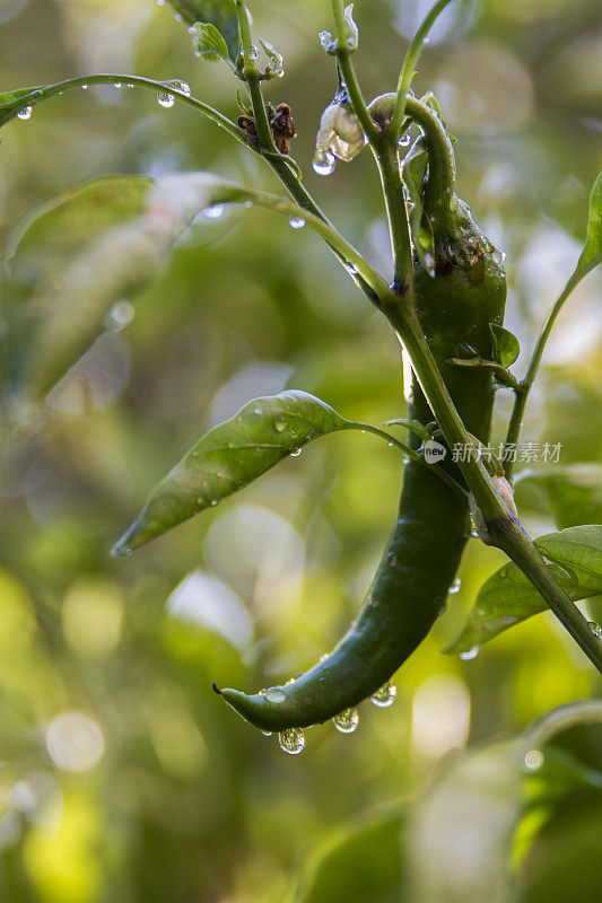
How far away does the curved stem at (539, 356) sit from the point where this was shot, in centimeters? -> 24.7 cm.
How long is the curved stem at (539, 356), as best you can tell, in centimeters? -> 4.5 cm.
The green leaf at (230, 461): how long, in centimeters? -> 4.5 cm.
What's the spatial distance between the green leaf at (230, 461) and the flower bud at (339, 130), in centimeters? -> 6.1 cm.
